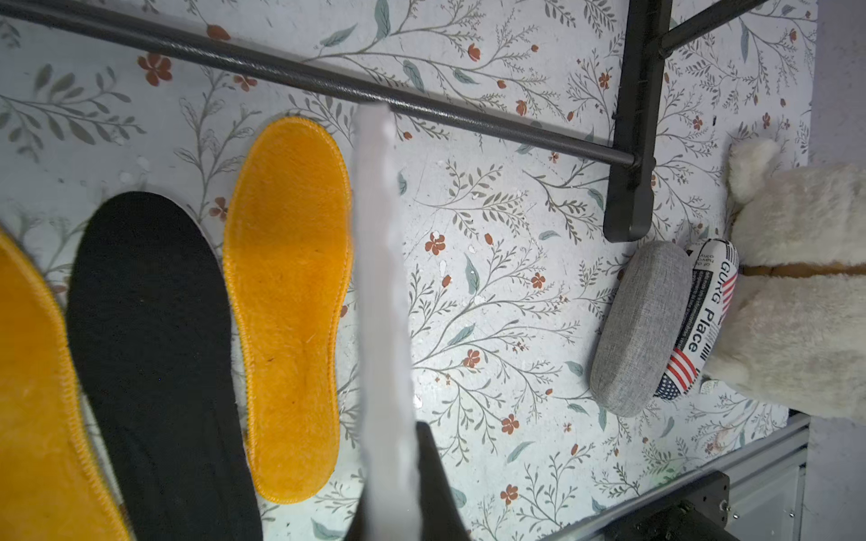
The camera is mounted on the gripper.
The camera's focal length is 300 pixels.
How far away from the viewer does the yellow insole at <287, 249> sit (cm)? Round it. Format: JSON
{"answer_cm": 20}
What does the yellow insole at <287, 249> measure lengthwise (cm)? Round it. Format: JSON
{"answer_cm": 24}
